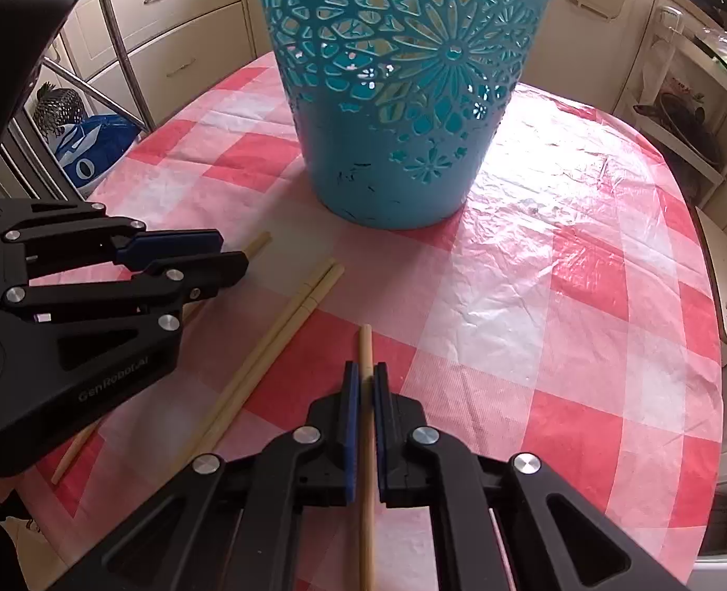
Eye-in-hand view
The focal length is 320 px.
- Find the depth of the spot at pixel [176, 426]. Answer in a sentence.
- From where the picture was taken, the spot at pixel [176, 426] is about 116mm away.
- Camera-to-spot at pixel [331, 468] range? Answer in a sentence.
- The estimated depth of the spot at pixel [331, 468] from the camera is 71mm.
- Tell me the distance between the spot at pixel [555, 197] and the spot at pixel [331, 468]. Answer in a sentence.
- Taking depth into account, the spot at pixel [555, 197] and the spot at pixel [331, 468] are 206mm apart.
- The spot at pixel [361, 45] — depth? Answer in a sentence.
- The distance between the lens and the spot at pixel [361, 45] is 79mm.
